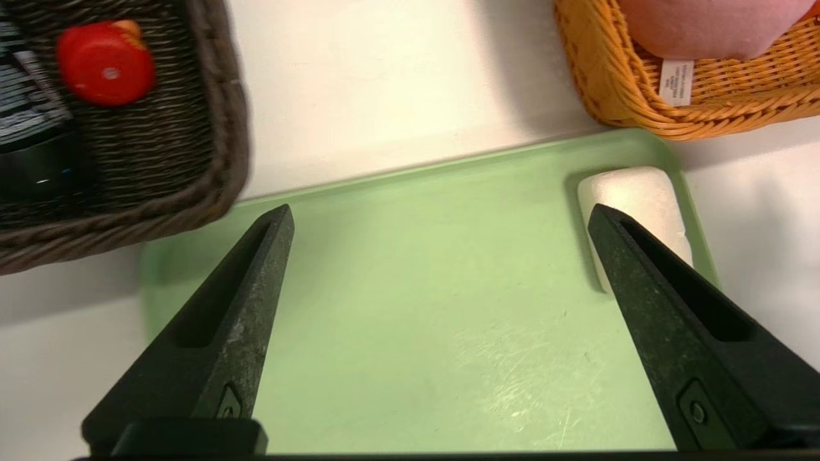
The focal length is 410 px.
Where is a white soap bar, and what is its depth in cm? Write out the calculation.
Location: (633, 189)
Endpoints: (579, 183), (682, 219)
Size in pixels = √((682 − 579)² + (219 − 183)²) = 109 px
Physical size ≈ 7.5 cm
Distance = focal length × physical size / size in pixels = 410 × 7.5 / 109 = 28.2 cm
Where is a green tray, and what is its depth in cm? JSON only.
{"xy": [451, 347], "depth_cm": 27.6}
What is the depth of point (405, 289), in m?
0.279
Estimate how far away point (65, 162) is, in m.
0.226
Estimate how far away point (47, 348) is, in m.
0.251
